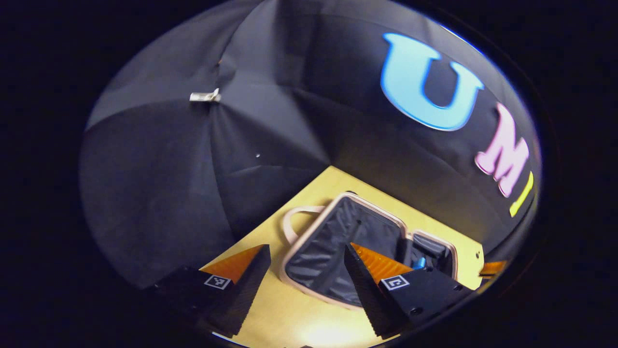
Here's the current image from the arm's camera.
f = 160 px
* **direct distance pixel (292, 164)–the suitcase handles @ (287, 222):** 36.4 cm
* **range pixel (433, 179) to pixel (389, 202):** 21.3 cm
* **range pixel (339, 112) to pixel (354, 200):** 31.8 cm
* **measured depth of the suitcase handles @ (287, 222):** 32.1 cm
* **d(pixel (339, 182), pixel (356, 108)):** 31.6 cm
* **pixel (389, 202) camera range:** 56.3 cm
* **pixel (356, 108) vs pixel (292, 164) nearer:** Pixel (356, 108)
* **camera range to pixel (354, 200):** 41.8 cm
